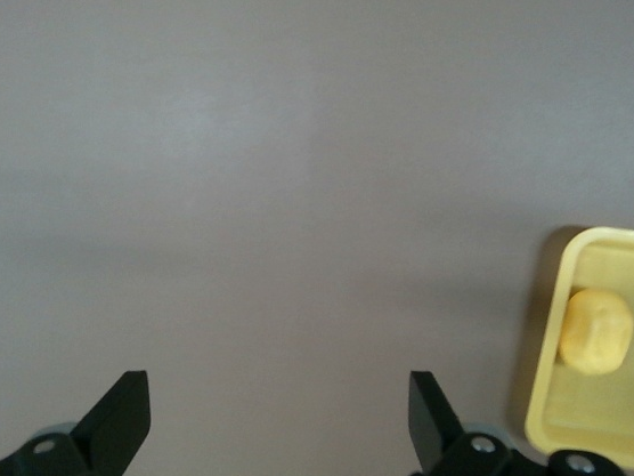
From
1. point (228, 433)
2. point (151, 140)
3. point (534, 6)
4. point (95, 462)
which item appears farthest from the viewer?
point (228, 433)

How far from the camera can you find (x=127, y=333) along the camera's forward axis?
55.8 centimetres

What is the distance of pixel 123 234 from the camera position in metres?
0.539

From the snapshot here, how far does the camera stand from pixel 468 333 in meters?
0.512

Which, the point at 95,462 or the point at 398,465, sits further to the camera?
the point at 398,465

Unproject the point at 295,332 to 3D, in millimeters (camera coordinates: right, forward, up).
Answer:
(-26, 534, -114)

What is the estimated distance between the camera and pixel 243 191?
51.6 cm

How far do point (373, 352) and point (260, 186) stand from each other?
236mm

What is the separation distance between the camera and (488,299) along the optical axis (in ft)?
1.656

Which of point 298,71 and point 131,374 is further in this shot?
point 298,71

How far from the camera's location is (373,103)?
48.8cm

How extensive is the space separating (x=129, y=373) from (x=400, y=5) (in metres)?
0.462

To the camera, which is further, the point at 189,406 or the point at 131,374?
the point at 189,406

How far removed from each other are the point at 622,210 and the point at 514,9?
9.48 inches

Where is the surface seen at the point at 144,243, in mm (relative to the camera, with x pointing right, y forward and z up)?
(-212, 538, -7)

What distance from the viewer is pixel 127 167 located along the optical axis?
0.525 meters

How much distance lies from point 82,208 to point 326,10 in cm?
37.3

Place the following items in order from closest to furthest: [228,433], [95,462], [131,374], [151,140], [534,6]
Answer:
[95,462] → [131,374] → [534,6] → [151,140] → [228,433]

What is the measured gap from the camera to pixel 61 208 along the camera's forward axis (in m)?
0.542

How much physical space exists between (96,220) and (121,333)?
0.147 m

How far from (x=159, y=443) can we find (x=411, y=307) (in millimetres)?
374

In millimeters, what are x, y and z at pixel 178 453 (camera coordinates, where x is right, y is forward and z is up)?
(-182, 576, -283)

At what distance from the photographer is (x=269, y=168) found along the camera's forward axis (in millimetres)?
510
